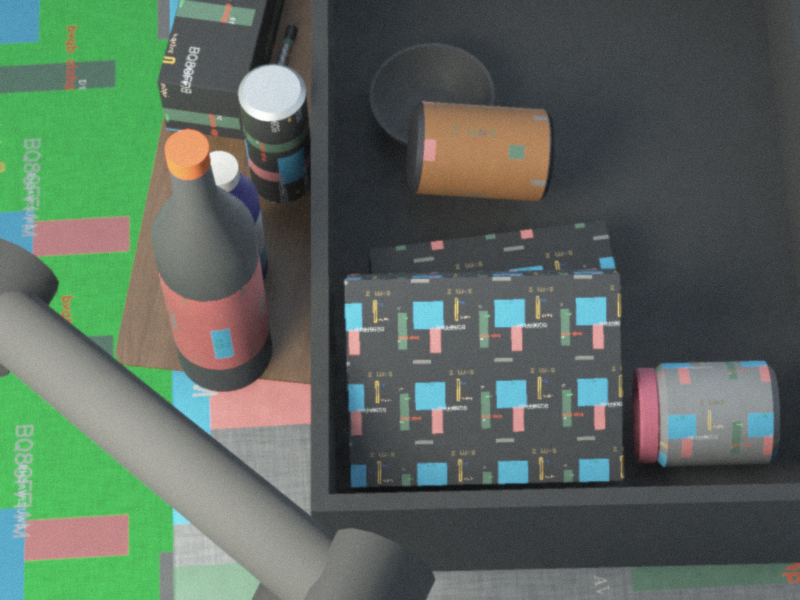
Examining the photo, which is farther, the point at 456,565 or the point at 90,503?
the point at 90,503

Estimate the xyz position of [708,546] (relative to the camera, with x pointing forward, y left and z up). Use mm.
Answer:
(1692, -230, -184)

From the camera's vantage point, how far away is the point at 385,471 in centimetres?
170.6

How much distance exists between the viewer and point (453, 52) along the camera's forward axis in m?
1.91

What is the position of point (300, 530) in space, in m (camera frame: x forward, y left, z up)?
(1.405, 0.062, -0.143)

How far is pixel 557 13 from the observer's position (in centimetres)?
196.9

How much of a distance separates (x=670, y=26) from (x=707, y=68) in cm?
5.3

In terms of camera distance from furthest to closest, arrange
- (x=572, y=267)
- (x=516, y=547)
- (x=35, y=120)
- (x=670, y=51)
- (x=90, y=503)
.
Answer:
(x=35, y=120), (x=90, y=503), (x=670, y=51), (x=572, y=267), (x=516, y=547)

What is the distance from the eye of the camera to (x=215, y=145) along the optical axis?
6.283 feet

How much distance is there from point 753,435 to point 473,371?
215mm

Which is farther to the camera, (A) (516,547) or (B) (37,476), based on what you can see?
(B) (37,476)

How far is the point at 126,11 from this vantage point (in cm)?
285.6

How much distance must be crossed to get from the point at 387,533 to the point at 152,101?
48.78 inches

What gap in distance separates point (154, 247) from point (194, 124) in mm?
279

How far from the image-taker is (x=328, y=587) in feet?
4.49

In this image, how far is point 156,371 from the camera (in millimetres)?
2611

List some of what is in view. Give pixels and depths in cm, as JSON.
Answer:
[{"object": "can", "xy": [480, 151], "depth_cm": 179.5}, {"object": "jar", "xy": [706, 414], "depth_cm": 169.9}]

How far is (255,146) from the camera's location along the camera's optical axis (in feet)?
5.95
